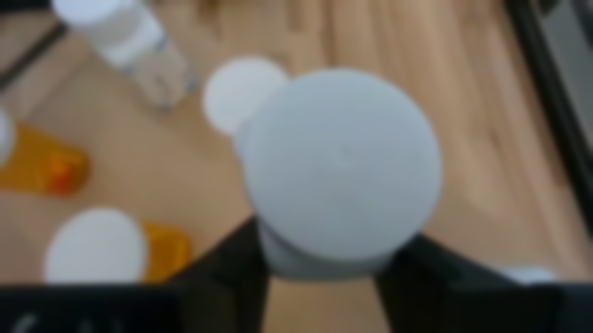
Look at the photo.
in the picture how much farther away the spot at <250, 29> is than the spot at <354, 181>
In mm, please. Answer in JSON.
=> {"answer_mm": 353}
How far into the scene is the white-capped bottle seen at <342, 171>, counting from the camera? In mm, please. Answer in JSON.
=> {"answer_mm": 62}
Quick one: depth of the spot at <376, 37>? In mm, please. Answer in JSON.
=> {"answer_mm": 400}
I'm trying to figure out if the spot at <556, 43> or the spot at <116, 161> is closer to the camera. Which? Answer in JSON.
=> {"answer": "spot at <116, 161>"}
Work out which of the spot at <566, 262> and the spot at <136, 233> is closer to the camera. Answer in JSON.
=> {"answer": "spot at <136, 233>"}
